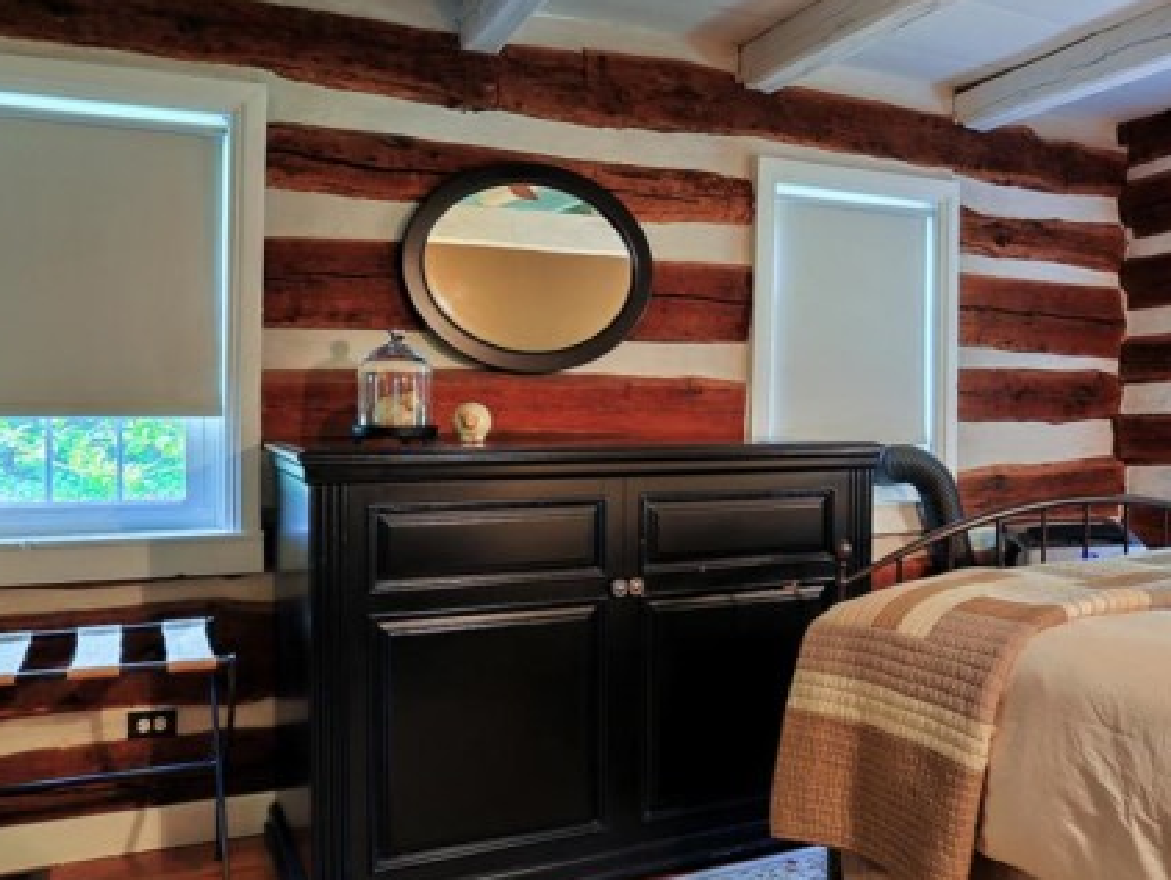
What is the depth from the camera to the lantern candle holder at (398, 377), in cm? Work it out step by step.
Edge pixels: (395, 330), (394, 437)
Actual size across the line of sight ≈ 30.0 cm
Size in pixels = sqrt((395 - 394)^2 + (437 - 330)^2) = 107 px
Focal length ≈ 1050 px
Distance = focal length * actual size / size in pixels = 1050 * 30.0 / 107 = 294.4 cm
